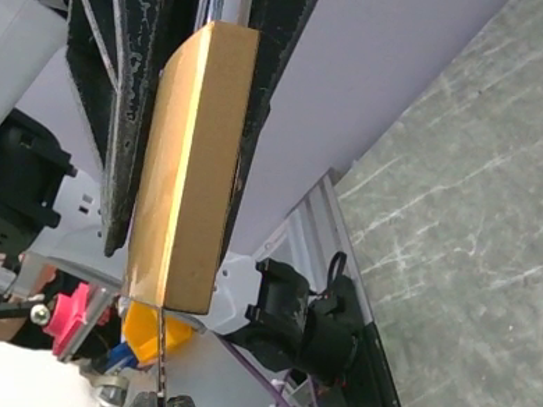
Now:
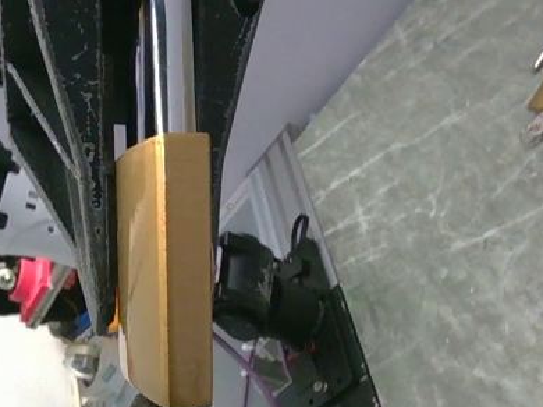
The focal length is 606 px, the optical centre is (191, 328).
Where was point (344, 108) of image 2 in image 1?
[387, 153]
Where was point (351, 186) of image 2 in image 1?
[390, 226]
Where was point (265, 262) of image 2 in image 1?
[301, 292]
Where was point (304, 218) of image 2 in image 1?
[341, 255]
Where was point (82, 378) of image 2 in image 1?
out of view
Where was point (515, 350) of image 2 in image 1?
out of view
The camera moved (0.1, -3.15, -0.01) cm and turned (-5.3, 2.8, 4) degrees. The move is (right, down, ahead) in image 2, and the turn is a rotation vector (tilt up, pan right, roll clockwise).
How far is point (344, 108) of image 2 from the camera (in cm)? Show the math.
Match in image 1: (387, 153)
Lens distortion: small
With the camera's turn undone = (387, 153) rotated by (5.3, -2.8, -4) degrees = (346, 81)
Parallax in y = 81 − 108 = -27 px
Pixels from centre = 81 − 328 = -247 px
Depth = (focal length × move down − pixels from centre × move ahead) / parallax = (606 × (-3.15) − (-247) × (-0.01)) / (-27) = (-1908.9 − 2.47) / (-27) = -1911.37 / (-27) = 70.8 cm
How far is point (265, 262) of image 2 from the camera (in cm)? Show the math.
Match in image 1: (301, 292)
Lens distortion: small
With the camera's turn undone = (301, 292) rotated by (5.3, -2.8, -4) degrees = (267, 229)
Parallax in y = 229 − 262 = -33 px
Pixels from centre = 229 − 328 = -99 px
Depth = (focal length × move down − pixels from centre × move ahead) / parallax = (606 × (-3.15) − (-99) × (-0.01)) / (-33) = (-1908.9 − 0.99) / (-33) = -1909.89 / (-33) = 57.9 cm
